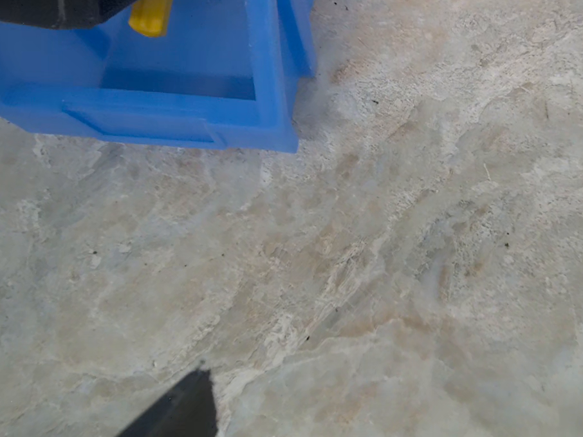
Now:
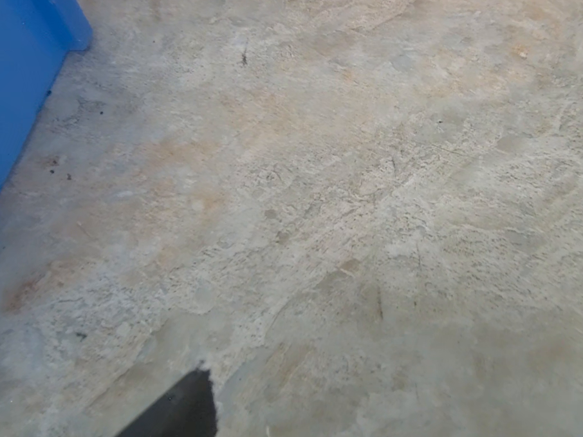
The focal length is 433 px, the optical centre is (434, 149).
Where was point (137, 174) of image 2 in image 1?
[388, 10]
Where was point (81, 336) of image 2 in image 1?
[375, 102]
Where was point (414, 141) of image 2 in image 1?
[569, 9]
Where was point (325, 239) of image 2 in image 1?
[511, 67]
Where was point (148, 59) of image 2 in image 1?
out of view
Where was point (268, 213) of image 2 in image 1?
[473, 46]
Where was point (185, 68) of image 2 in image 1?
out of view
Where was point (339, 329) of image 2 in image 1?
[522, 120]
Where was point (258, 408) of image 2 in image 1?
[479, 153]
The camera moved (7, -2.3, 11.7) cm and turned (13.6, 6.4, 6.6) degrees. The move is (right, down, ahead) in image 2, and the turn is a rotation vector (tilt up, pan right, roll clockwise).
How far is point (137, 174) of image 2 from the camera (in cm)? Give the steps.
In image 1: (388, 10)
Lens distortion: small, but non-square pixels can throw off triangulation
Depth by eye ~ 21.5 cm
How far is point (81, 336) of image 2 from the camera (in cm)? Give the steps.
In image 1: (375, 102)
Lens distortion: small, but non-square pixels can throw off triangulation
Depth by eye ~ 17.3 cm
